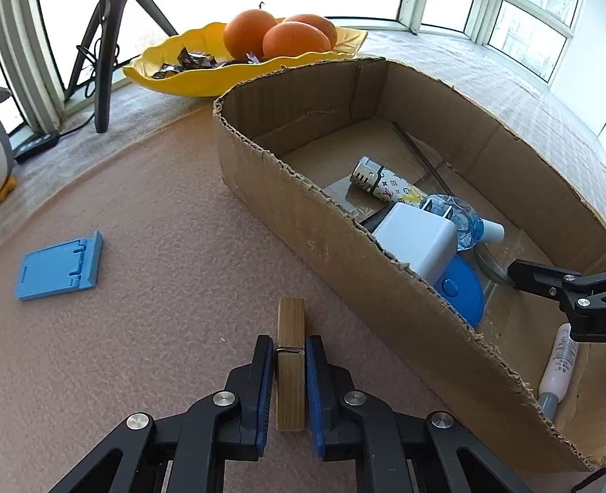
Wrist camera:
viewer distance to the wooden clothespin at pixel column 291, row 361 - 4 inches
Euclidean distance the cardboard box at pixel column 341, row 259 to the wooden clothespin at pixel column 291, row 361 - 2 inches
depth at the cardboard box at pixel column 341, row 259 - 4 inches
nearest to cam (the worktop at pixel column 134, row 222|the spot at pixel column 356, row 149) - the worktop at pixel column 134, row 222
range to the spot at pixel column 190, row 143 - 8 inches
